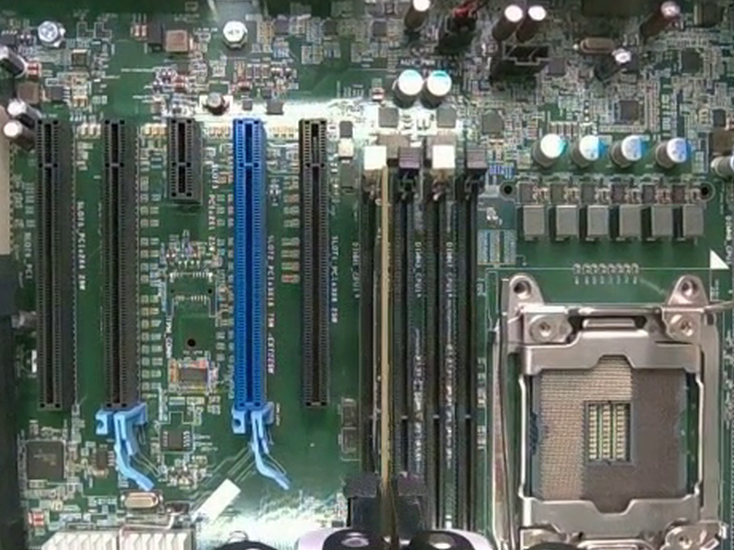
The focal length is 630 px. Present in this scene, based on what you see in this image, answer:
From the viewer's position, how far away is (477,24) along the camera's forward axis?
206mm

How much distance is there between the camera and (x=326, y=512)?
0.201m

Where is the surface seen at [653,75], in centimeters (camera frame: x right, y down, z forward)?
(9.5, -6.6, 21.1)

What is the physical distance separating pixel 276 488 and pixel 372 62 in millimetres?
141

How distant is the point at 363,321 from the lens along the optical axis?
0.662ft

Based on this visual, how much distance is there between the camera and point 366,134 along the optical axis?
8.03 inches

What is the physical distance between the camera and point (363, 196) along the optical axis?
0.201 metres

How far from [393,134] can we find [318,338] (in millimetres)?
70

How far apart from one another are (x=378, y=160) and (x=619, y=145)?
0.079 meters

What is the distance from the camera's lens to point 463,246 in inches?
7.99

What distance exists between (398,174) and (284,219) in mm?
39

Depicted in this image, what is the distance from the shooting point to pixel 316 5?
0.204 meters

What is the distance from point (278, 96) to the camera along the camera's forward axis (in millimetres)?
203

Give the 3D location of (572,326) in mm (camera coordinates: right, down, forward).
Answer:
(67, 17, 206)

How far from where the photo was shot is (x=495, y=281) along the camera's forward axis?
206 millimetres

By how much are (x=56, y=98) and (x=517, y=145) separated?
14.9 centimetres

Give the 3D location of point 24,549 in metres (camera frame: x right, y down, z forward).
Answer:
(-0.109, 0.088, 0.194)

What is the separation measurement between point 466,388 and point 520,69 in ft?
0.337
